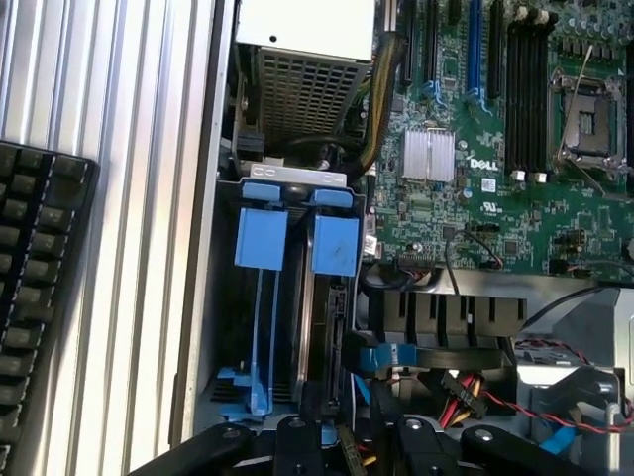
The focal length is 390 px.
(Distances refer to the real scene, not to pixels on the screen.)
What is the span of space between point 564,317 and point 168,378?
31.5cm

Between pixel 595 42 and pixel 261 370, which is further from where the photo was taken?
pixel 595 42

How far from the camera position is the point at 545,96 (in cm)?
34.6

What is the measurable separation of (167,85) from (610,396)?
0.371 meters

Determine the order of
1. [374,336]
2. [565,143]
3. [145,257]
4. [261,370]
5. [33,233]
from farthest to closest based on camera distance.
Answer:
1. [565,143]
2. [145,257]
3. [33,233]
4. [374,336]
5. [261,370]

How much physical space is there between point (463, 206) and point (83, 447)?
36.2 cm

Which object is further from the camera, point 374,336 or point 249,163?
point 374,336

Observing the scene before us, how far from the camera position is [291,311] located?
0.199 m

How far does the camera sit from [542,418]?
0.224 meters

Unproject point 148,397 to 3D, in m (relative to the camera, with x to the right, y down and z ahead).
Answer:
(-0.136, 0.124, 0.312)

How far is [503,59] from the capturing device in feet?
1.141

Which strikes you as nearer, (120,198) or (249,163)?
(249,163)

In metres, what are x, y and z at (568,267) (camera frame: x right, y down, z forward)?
(0.211, 0.021, 0.324)

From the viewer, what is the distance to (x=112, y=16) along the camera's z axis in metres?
0.329

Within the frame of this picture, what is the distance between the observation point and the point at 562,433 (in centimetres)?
19.2

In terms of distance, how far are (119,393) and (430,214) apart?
29.1cm

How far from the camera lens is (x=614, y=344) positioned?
0.254 meters

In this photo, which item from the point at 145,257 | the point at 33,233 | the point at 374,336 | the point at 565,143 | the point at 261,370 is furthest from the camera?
the point at 565,143

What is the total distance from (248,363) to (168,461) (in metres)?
0.115

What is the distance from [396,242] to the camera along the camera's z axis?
32.1 centimetres

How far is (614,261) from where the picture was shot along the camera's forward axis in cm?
34.8

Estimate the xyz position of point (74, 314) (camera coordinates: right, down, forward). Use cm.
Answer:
(-19.1, 5.7, 30.5)

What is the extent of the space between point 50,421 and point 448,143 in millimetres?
385
